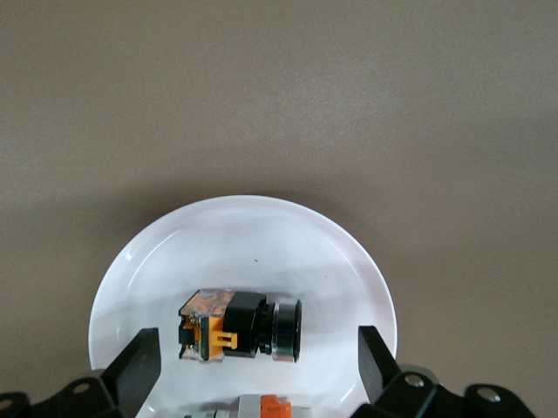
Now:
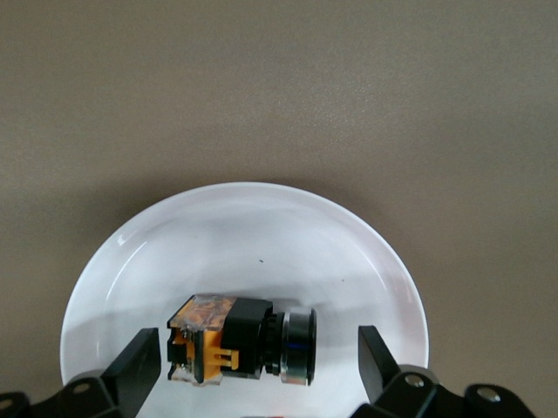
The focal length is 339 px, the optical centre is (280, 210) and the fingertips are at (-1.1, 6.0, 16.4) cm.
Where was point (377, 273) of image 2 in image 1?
[355, 272]
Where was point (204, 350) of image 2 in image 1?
[209, 333]
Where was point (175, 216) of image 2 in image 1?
[183, 223]
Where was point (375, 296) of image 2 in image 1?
[353, 290]
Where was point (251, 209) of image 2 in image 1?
[247, 217]
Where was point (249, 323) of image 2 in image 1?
[246, 311]
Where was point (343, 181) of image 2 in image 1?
[324, 193]
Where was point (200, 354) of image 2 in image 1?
[206, 337]
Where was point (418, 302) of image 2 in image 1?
[387, 295]
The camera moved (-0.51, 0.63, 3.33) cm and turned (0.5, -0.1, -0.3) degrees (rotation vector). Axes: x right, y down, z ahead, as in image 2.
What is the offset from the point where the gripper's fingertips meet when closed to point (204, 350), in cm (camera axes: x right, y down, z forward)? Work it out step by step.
In image 1: (209, 333)
Lens distortion: small
Without the rotation = (209, 333) rotated by (-0.5, 0.1, 0.3) degrees = (209, 336)
Parallax in y = 336 − 350 = -14 px
Pixels from centre = 336 − 210 = 126 px
Depth = (focal length × move down − pixels from centre × move ahead) / parallax = (339 × 0.63 − 126 × 3.33) / (-14) = (213.57 − 419.58) / (-14) = -206.01 / (-14) = 14.7 cm
Right of the camera = (x − centre x) × depth / focal length = (204 − 280) × 14.7 / 339 = -3.3 cm
Down from the camera = (y − centre y) × depth / focal length = (350 − 210) × 14.7 / 339 = 6.1 cm
Offset = (right, down, depth) − fingertips = (-3.3, 6.1, 14.7) − (-1.1, 6.0, 16.4) = (-2.2, 0.1, -1.7) cm
Between the fingers? maybe
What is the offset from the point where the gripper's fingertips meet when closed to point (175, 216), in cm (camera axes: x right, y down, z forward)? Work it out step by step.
In image 1: (183, 223)
Lens distortion: small, but the shift is too small to rely on once the turn is undone
Depth ≈ 16.9 cm
Right of the camera = (x − centre x) × depth / focal length = (175 − 280) × 16.9 / 339 = -5.2 cm
Down from the camera = (y − centre y) × depth / focal length = (216 − 210) × 16.9 / 339 = 0.3 cm
Offset = (right, down, depth) − fingertips = (-5.2, 0.3, 16.9) − (-1.1, 6.0, 16.4) = (-4.1, -5.7, 0.5) cm
Between the fingers? no
